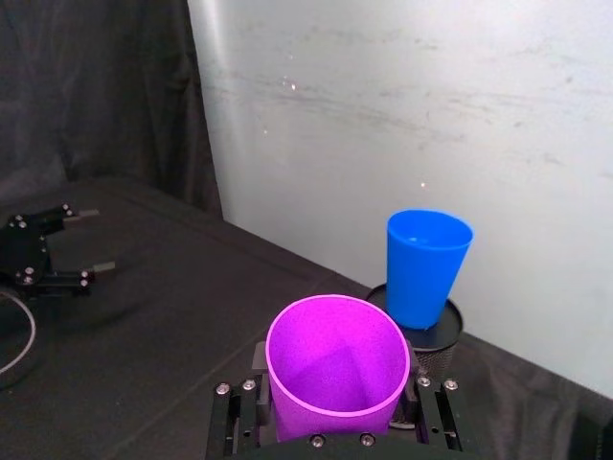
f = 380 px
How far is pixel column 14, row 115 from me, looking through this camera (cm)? About 68.0 cm.
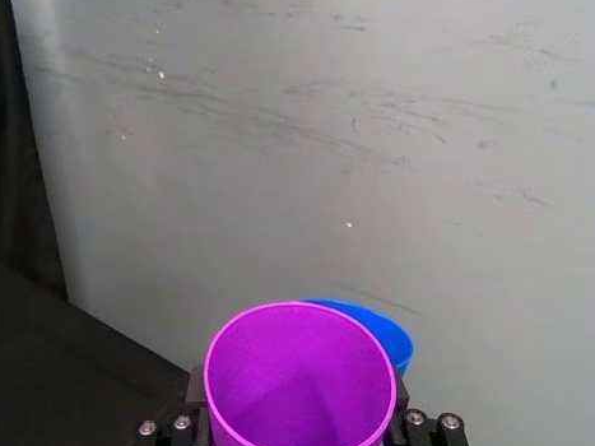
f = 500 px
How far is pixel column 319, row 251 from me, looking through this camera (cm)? About 68.8 cm.
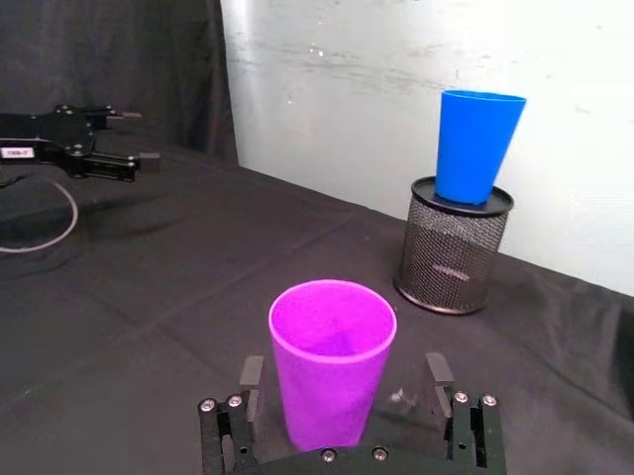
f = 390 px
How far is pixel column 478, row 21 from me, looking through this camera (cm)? About 64.3 cm.
